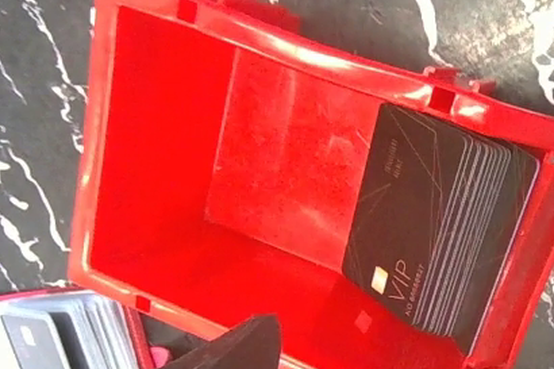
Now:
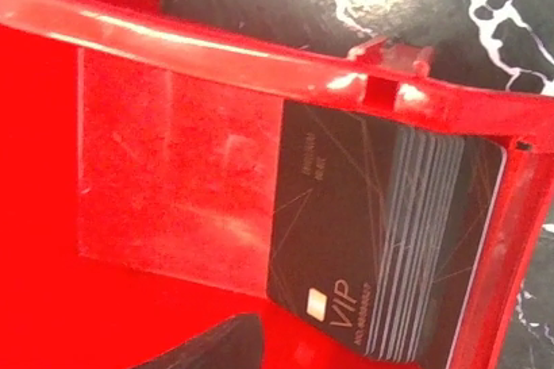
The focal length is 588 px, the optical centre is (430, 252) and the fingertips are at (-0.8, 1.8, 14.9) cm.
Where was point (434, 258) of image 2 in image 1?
[477, 248]
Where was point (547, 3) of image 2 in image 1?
out of view
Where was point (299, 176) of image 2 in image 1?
[381, 173]
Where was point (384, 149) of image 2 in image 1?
[448, 154]
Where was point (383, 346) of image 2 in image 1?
[426, 319]
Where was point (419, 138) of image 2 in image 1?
[476, 147]
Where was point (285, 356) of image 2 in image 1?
[348, 321]
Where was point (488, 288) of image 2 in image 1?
[517, 279]
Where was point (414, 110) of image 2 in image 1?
[466, 115]
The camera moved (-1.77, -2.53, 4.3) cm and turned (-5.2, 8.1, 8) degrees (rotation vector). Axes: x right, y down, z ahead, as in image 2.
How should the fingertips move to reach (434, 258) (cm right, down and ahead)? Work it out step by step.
In image 1: (477, 248)
Lens distortion: small
Without the rotation = (477, 248) rotated by (5.2, -8.1, -8) degrees = (389, 194)
Shift in y = 194 - 258 = -64 px
Pixels from centre = 194 - 252 = -58 px
Depth = (focal length · move down - pixels from centre · move ahead) / shift = (588 · (-2.53) - (-58) · 4.3) / (-64) = (-1487.64 - (-249.4)) / (-64) = -1238.24 / (-64) = 19.3 cm
Right of the camera = (x - centre x) · depth / focal length = (434 - 430) · 19.3 / 588 = 0.1 cm
Down from the camera = (y - centre y) · depth / focal length = (258 - 252) · 19.3 / 588 = 0.2 cm
From the fingertips = (right, down, depth) - fingertips = (0.1, 0.2, 19.3) - (-0.8, 1.8, 14.9) = (0.9, -1.6, 4.4) cm
Would closing now pinch that exact spot? no
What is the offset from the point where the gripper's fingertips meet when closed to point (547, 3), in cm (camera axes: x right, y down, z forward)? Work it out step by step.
In image 1: out of view, so can't triangulate
Estimated depth ≈ 19.1 cm
Right of the camera = (x - centre x) · depth / focal length = (547 - 430) · 19.1 / 588 = 3.8 cm
Down from the camera = (y - centre y) · depth / focal length = (3 - 252) · 19.1 / 588 = -8.1 cm
From the fingertips = (right, down, depth) - fingertips = (3.8, -8.1, 19.1) - (-0.8, 1.8, 14.9) = (4.6, -9.9, 4.2) cm
Would closing now pinch that exact spot? no
